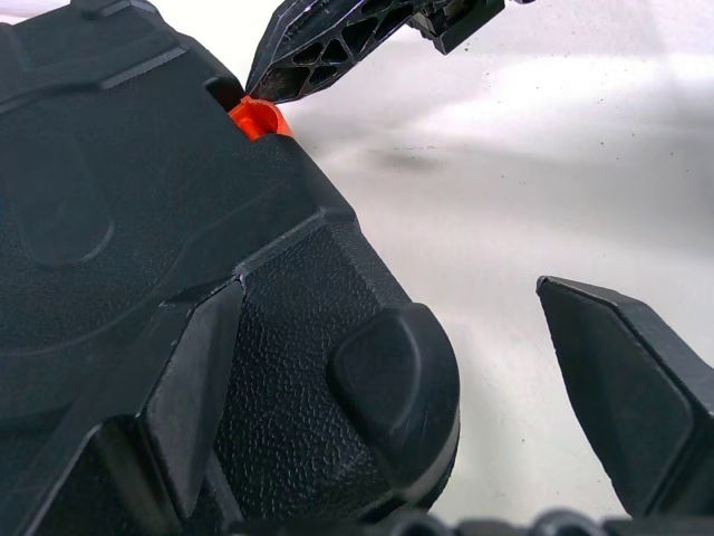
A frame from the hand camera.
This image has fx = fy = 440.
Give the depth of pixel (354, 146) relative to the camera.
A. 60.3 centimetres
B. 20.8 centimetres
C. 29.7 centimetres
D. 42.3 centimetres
B
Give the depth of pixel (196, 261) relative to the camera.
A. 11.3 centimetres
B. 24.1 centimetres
A
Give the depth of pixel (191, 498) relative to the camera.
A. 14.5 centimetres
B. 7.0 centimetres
B
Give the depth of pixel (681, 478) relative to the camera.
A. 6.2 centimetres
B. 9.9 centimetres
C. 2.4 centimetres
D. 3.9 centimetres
A
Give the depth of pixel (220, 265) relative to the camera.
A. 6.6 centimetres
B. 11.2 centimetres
B
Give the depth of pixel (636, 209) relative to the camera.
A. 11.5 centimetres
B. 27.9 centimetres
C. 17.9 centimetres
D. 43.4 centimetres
C
